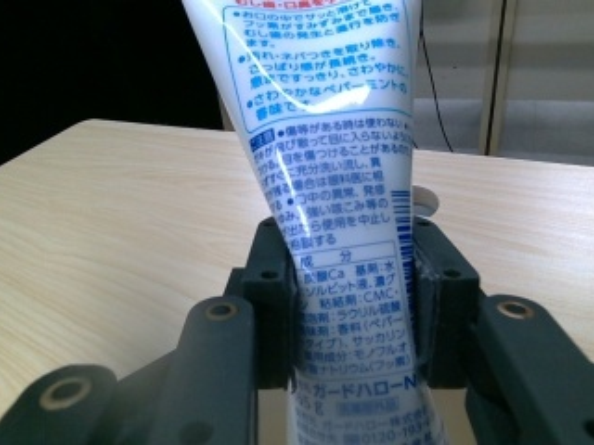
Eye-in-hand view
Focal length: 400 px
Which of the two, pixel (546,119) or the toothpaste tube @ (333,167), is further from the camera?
pixel (546,119)
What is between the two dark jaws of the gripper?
A white tube with blue printed text is between the jaws.
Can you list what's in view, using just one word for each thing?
Tube, gripper, table, cable
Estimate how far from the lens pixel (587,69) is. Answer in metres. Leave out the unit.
1.092
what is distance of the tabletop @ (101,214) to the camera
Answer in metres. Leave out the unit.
0.414
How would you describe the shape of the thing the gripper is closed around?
Long, tapering and flattened
